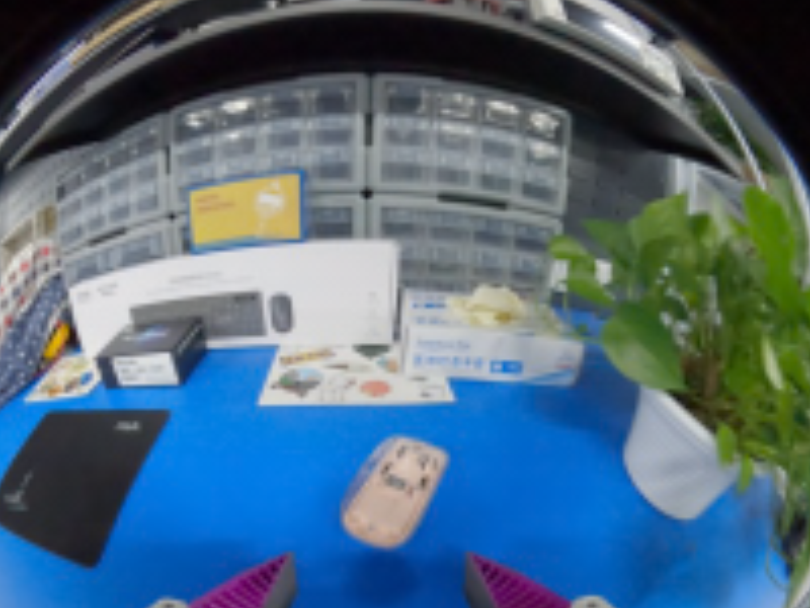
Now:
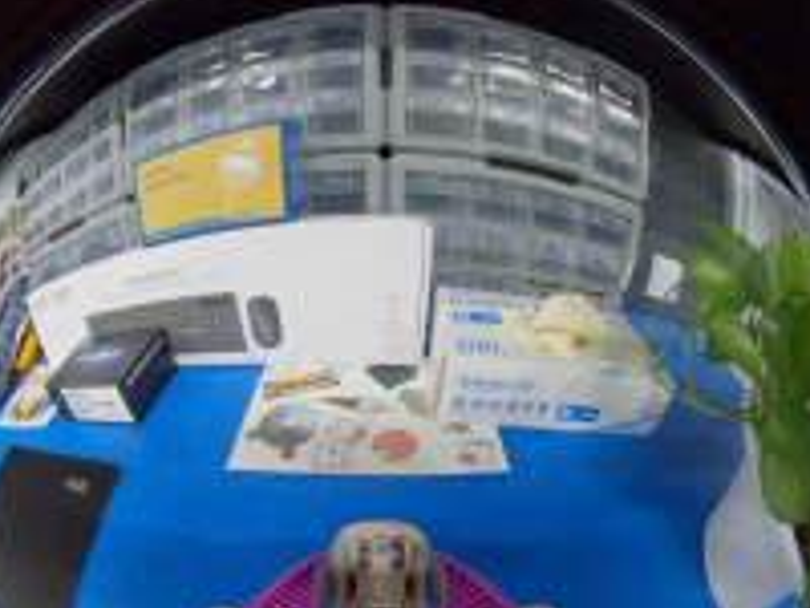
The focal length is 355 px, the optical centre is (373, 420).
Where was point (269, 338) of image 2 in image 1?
[283, 325]
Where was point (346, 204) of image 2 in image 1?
[339, 230]
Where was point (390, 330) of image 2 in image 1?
[370, 317]
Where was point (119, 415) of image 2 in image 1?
[165, 378]
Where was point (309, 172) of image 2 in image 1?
[315, 207]
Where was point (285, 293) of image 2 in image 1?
[297, 292]
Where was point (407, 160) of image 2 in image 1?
[382, 199]
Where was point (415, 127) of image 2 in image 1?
[388, 174]
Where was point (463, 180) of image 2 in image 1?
[422, 212]
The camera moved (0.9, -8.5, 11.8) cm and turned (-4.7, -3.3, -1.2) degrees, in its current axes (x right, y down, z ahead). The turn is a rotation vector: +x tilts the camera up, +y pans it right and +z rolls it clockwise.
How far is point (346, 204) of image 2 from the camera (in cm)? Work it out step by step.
Same point in image 1: (339, 230)
Lens distortion: too large to triangulate
Depth ≈ 29.1 cm
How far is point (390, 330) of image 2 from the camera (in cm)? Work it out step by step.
Same point in image 1: (370, 317)
Lens distortion: small
With the camera's turn undone = (370, 317) rotated by (4.7, 3.3, 1.2) degrees = (393, 285)
Parallax in y = 285 − 330 = -45 px
Pixels from centre = 285 − 420 = -135 px
Depth = (focal length × move down − pixels from centre × move ahead) ÷ parallax = (355 × (-8.5) − (-135) × 11.8) ÷ (-45) = (-3017.5 − (-1593)) ÷ (-45) = -1424.5 ÷ (-45) = 31.7 cm
